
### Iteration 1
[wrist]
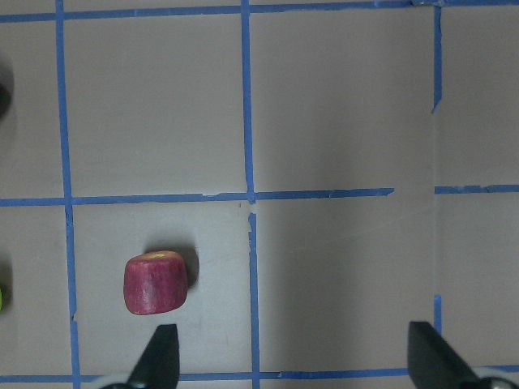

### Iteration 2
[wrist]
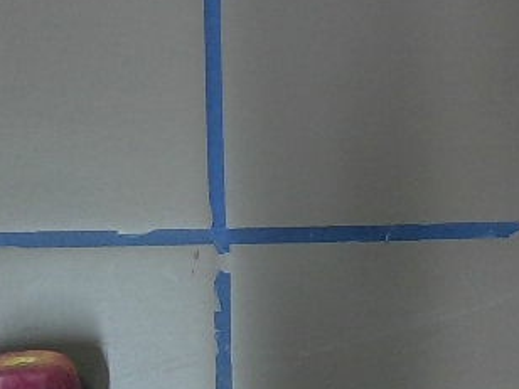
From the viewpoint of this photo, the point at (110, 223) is 47.7 cm away.
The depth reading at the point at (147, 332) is 47.9 cm.
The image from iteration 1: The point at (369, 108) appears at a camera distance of 47.8 cm.
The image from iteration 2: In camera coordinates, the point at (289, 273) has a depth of 47.9 cm.
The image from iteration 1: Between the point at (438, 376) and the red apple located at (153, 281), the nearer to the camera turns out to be the point at (438, 376).
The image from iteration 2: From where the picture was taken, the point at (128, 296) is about 47.8 cm away.
